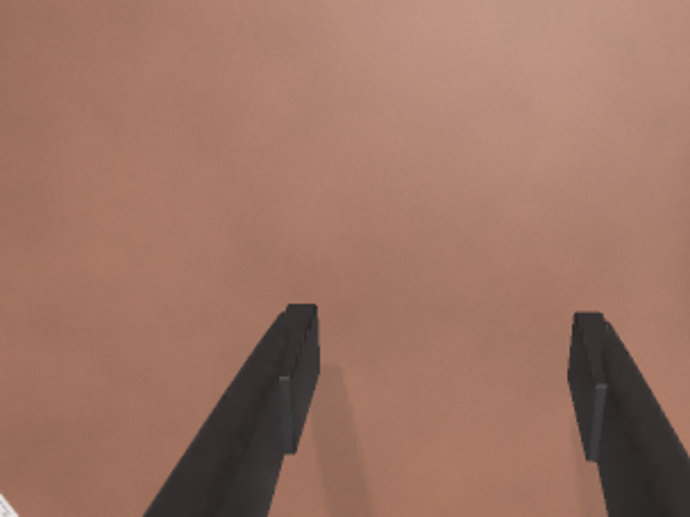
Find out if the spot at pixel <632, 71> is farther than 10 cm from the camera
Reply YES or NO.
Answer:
YES
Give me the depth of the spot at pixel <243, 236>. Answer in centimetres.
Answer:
19.1 cm
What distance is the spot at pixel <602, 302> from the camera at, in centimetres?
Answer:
18.6 cm
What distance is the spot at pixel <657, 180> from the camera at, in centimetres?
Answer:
17.2 cm
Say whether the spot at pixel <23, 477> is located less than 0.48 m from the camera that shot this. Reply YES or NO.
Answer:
YES
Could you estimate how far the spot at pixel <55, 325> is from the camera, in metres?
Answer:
0.206 m
